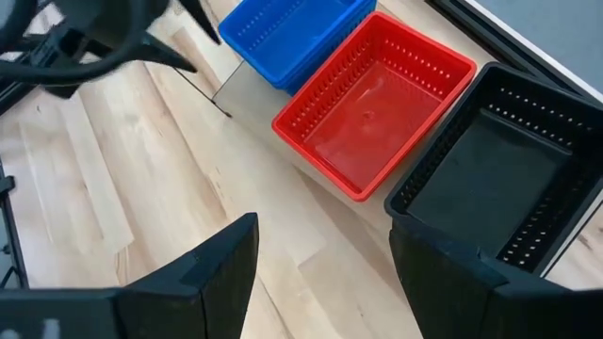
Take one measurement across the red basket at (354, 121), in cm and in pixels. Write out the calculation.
Actual size ≈ 11.9 cm
Edges: (330, 58), (420, 137)
Size in the image = √((420 - 330)² + (137 - 58)²) = 120 px
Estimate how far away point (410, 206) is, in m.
0.30
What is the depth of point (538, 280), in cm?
6.2
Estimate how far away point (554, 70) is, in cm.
33.3
